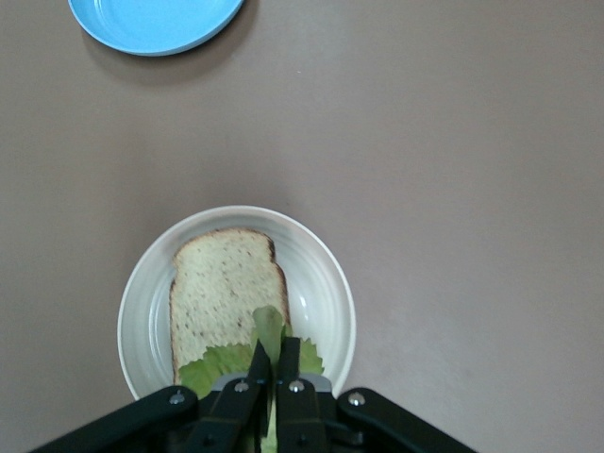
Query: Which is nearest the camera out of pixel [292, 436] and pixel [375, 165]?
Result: Pixel [292, 436]
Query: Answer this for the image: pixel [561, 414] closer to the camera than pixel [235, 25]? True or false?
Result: True
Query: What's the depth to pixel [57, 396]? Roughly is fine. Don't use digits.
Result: Thirty-two centimetres
